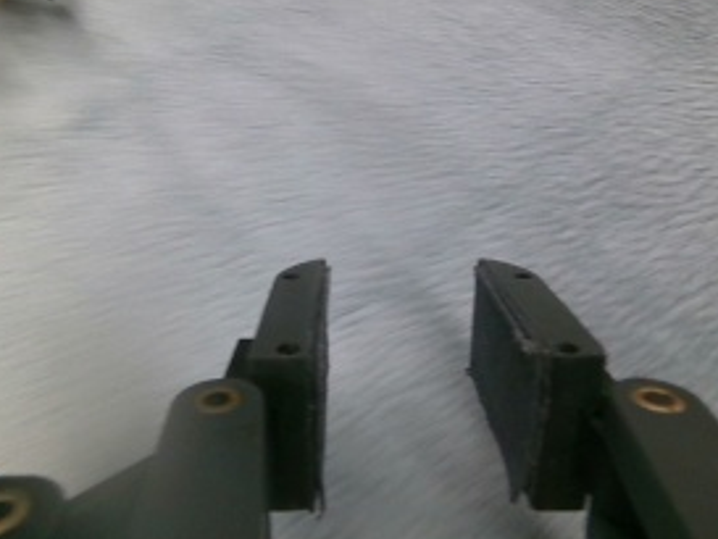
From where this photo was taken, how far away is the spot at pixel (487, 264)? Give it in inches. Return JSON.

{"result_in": 4.2}

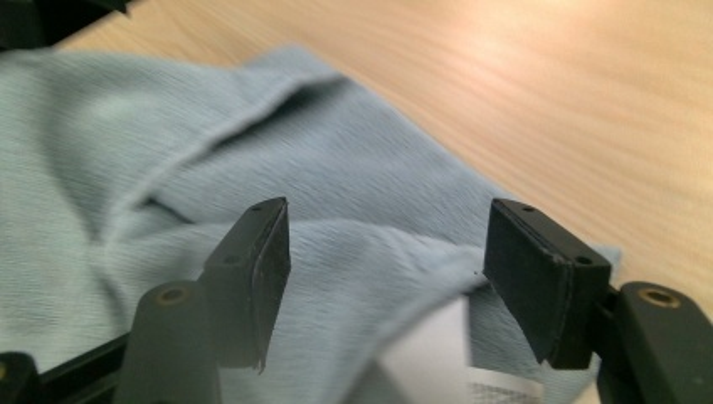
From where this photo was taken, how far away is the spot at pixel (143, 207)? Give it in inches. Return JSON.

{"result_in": 8.3}

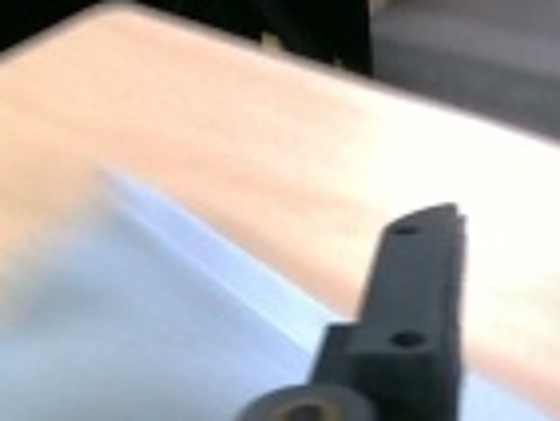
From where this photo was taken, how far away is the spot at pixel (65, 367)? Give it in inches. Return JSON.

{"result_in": 16.4}

